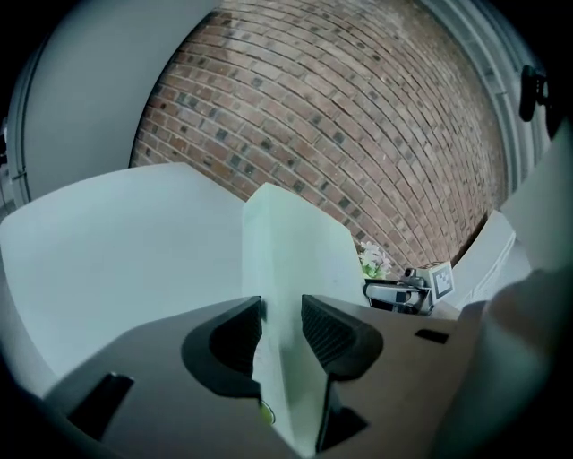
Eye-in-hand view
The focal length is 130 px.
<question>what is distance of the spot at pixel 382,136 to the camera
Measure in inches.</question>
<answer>15.7</answer>
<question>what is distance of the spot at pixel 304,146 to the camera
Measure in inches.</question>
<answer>17.5</answer>
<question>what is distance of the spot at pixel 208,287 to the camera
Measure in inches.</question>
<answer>7.9</answer>
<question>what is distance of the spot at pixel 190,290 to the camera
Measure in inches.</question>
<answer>6.9</answer>
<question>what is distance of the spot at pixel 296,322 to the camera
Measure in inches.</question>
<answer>4.4</answer>
